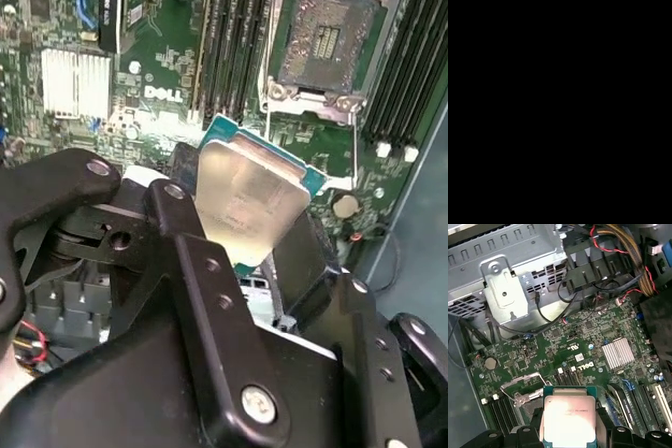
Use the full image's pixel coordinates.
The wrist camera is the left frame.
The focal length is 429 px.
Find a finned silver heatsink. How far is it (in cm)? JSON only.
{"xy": [78, 80], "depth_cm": 28.2}
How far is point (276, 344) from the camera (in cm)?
8.5
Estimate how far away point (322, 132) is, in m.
0.308
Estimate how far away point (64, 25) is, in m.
0.271
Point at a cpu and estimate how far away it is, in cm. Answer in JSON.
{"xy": [245, 198], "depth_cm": 14.6}
